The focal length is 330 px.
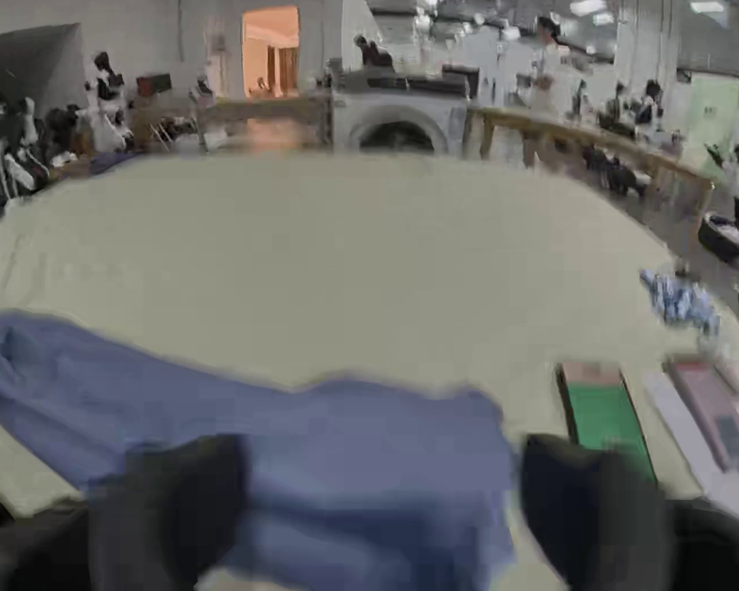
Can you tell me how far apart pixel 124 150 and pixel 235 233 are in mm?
3801

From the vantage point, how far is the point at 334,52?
484.9 centimetres

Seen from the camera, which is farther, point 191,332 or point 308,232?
point 308,232

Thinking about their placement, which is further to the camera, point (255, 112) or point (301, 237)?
point (255, 112)

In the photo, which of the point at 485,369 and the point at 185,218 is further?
the point at 185,218

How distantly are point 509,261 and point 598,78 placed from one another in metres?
7.142

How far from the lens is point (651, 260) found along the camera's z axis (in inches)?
19.42

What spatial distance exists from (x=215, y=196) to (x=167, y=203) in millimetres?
116

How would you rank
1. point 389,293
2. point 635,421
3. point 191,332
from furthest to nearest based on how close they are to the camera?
point 389,293 > point 191,332 > point 635,421

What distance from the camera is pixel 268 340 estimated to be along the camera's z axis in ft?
0.992

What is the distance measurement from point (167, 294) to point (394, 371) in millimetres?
286

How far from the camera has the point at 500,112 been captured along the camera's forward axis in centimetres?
117.3

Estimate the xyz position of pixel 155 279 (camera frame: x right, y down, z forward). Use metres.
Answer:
(-0.285, -0.020, 0.375)

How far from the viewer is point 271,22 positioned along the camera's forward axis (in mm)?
4573

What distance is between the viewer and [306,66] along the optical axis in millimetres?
5019

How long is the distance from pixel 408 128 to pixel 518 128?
0.498 m

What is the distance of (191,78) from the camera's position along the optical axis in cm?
446.6

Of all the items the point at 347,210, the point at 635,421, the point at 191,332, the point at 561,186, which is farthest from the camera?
the point at 561,186

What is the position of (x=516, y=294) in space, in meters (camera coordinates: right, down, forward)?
(0.182, -0.001, 0.377)

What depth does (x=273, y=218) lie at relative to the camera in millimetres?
530

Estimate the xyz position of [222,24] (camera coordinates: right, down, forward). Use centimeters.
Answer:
(-284.2, -506.6, 431.2)

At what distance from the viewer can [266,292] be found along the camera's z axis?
0.362m

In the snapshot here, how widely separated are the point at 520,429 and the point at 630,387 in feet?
0.483
